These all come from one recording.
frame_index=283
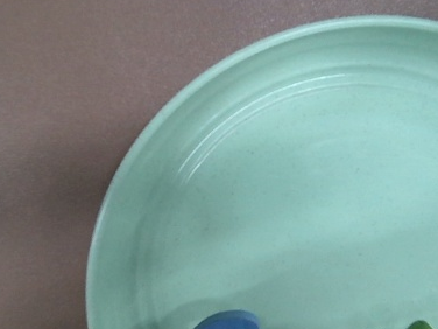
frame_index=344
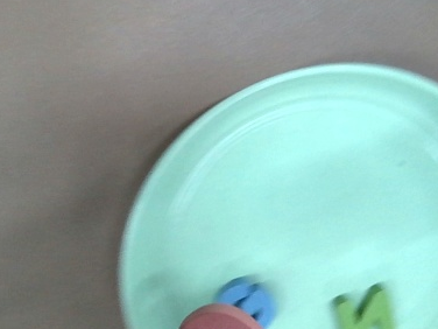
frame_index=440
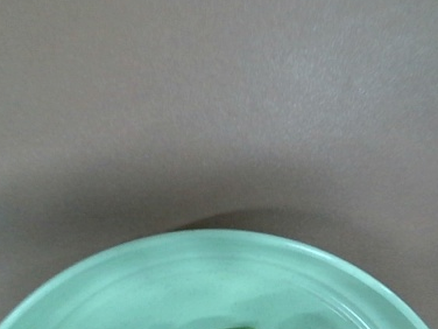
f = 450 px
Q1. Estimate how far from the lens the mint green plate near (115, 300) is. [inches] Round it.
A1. Approximately 7 inches

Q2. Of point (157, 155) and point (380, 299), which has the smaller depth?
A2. Point (380, 299)

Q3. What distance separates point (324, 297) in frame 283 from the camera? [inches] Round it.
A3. Approximately 7 inches

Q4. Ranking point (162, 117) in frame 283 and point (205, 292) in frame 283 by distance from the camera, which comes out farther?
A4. Point (205, 292) in frame 283

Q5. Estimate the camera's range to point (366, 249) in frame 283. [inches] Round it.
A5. Approximately 7 inches

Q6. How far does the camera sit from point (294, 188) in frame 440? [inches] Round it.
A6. Approximately 7 inches

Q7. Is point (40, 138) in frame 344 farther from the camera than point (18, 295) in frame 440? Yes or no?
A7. Yes

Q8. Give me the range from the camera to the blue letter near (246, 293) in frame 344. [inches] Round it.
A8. Approximately 9 inches

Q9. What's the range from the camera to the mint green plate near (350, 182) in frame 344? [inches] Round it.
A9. Approximately 9 inches

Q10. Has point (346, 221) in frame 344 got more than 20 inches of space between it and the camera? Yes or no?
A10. No

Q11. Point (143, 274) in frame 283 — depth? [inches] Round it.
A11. Approximately 7 inches

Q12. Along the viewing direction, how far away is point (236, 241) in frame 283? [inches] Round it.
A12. Approximately 7 inches

